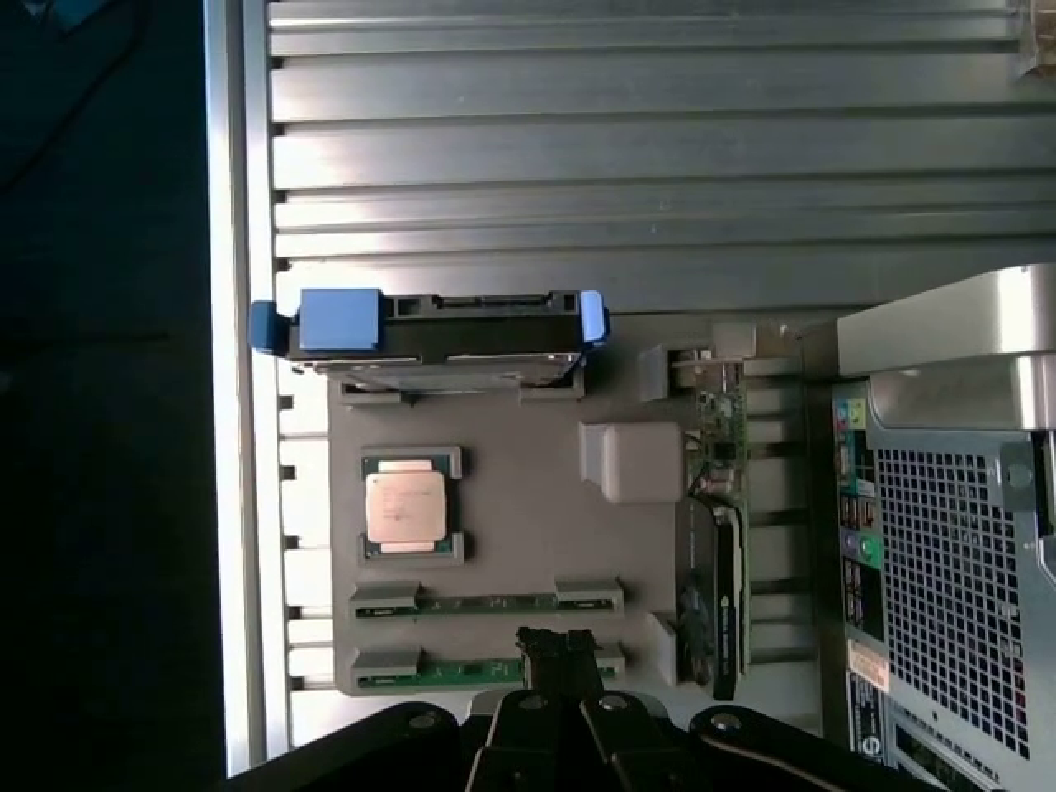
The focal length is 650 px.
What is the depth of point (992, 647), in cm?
25.1
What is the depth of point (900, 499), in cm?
30.6
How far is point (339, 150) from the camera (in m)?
0.38
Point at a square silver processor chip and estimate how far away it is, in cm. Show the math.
Position in the image: (405, 499)
Edges: (405, 470), (407, 550)
Apparent size = √((407 - 405)² + (550 - 470)²) = 80 px
Actual size ≈ 4.3 cm
Distance = focal length × actual size / apparent size = 650 × 4.3 / 80 = 34.9 cm
